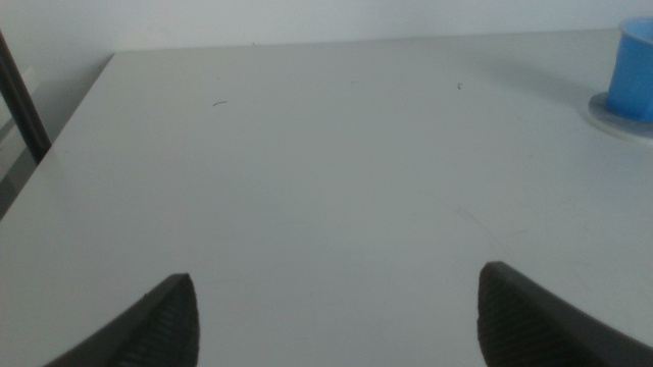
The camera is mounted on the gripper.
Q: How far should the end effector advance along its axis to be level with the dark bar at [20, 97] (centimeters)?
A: Roughly 32.2 centimeters.
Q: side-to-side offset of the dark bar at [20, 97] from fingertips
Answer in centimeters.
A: About 28.1 centimeters left, I think.
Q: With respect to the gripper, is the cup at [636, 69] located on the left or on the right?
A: Right, judging by the image.
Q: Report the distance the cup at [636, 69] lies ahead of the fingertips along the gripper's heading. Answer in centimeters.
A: 31.5 centimeters more.
